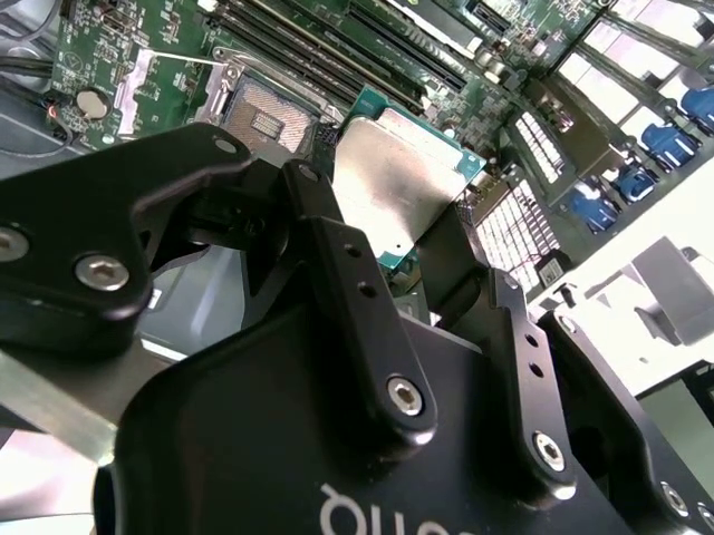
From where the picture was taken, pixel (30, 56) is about 0.31 m away.
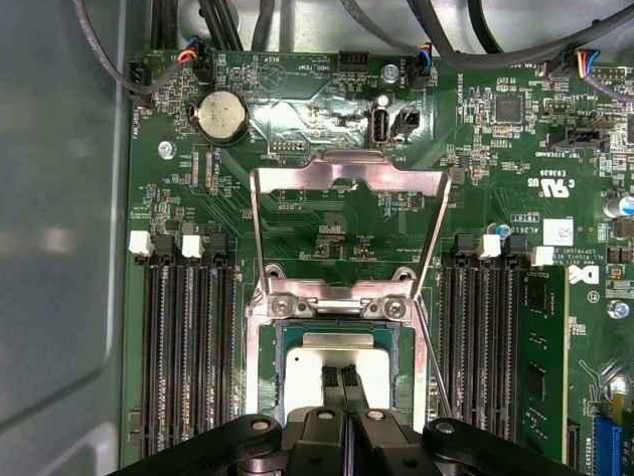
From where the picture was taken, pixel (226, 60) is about 0.17 m away.
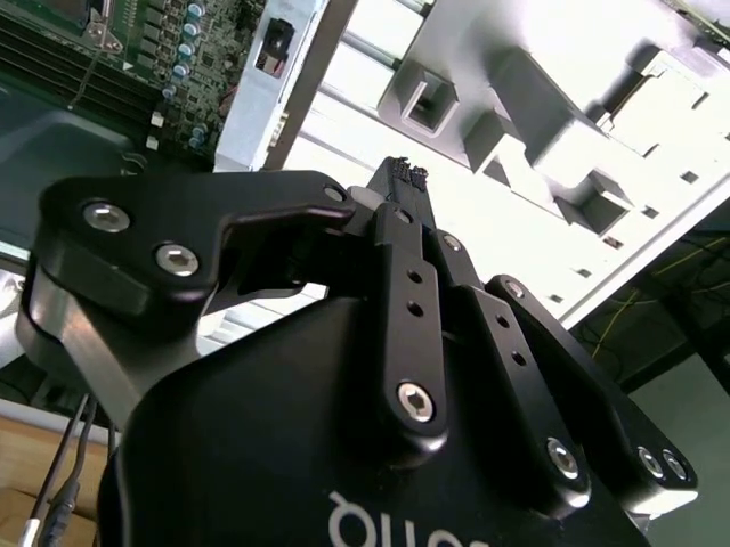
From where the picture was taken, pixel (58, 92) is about 0.32 m away.
